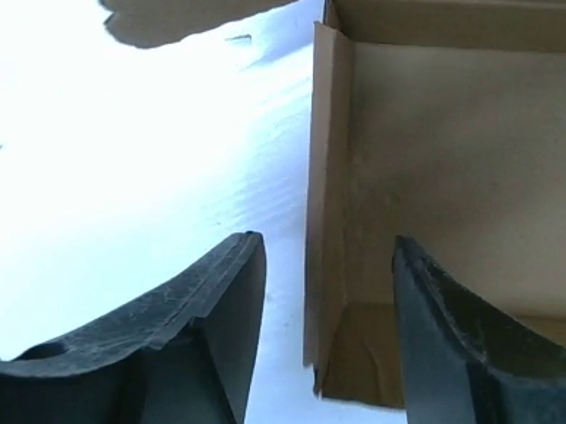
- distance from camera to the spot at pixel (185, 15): 0.113m
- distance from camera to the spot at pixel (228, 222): 0.201m
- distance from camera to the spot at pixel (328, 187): 0.155m
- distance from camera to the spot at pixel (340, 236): 0.185m
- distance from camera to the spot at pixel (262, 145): 0.194m
